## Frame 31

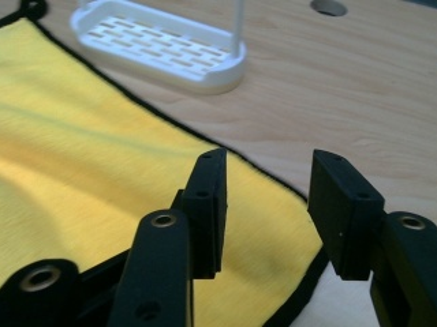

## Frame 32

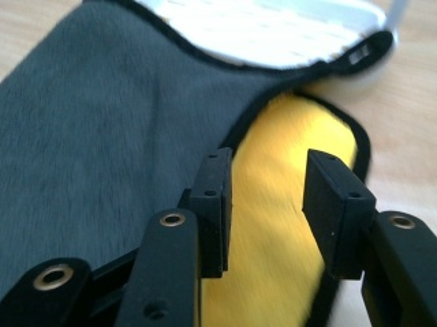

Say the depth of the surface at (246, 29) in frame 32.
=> approx. 18.9 centimeters
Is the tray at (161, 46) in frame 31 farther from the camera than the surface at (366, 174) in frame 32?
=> yes
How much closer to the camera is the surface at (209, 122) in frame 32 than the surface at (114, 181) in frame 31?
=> 5.6 centimeters
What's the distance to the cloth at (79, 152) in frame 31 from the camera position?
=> approx. 22.1 centimeters
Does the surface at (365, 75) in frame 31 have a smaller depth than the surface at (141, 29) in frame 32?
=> no
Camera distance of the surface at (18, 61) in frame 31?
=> approx. 28.2 centimeters
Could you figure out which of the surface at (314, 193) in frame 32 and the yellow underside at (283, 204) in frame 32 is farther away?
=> the yellow underside at (283, 204) in frame 32
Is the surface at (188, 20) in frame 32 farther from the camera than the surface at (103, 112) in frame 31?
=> no
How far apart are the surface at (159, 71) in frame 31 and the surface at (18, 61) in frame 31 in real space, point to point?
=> approx. 13.2 centimeters
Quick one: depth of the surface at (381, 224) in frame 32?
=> approx. 6.7 centimeters
